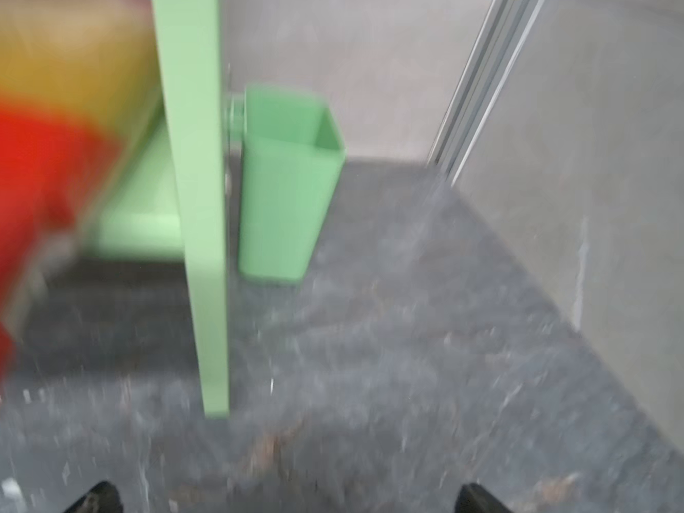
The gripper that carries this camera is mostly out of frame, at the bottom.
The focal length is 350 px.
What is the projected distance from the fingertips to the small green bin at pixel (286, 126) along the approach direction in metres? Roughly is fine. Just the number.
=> 0.22
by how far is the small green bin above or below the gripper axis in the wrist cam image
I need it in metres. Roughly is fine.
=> 0.08 up
